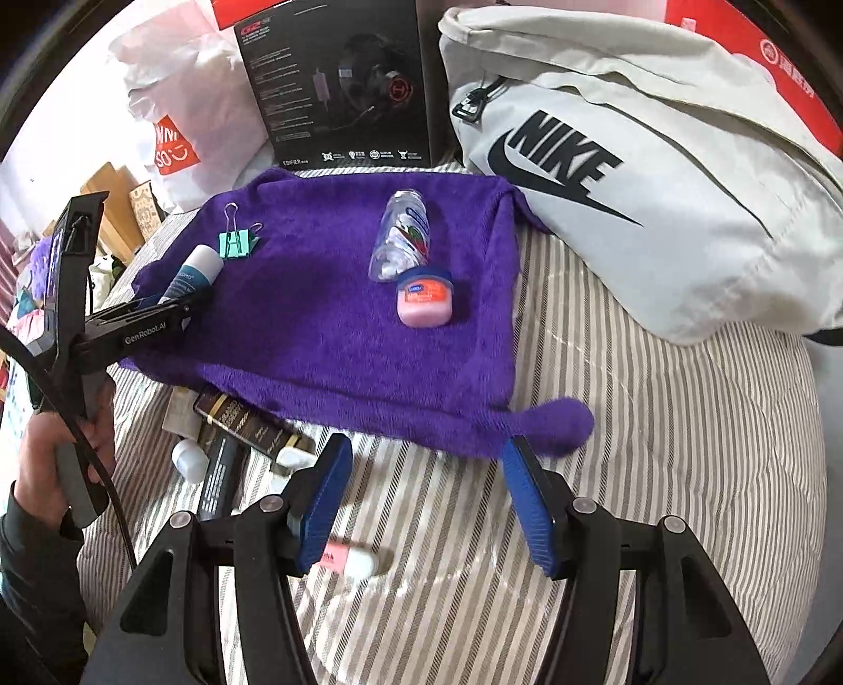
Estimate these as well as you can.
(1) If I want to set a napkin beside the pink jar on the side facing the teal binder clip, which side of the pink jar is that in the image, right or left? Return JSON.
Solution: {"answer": "left"}
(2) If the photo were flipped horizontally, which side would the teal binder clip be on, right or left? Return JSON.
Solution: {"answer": "right"}
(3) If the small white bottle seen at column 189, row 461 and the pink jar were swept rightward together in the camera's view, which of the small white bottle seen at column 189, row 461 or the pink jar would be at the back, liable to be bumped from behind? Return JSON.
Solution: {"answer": "the small white bottle"}
